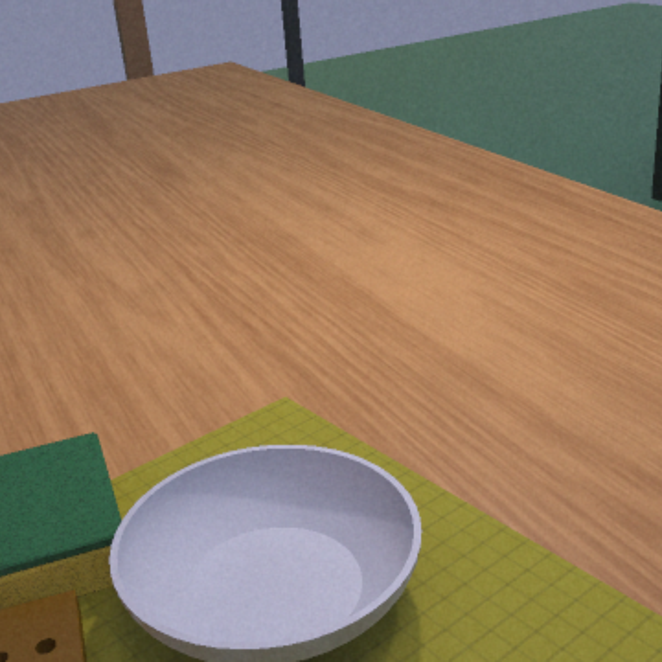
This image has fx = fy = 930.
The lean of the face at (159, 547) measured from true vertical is 44 degrees.
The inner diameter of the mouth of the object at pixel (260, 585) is 139 mm.
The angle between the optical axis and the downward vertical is 63 degrees.
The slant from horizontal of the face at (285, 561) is 0 degrees.
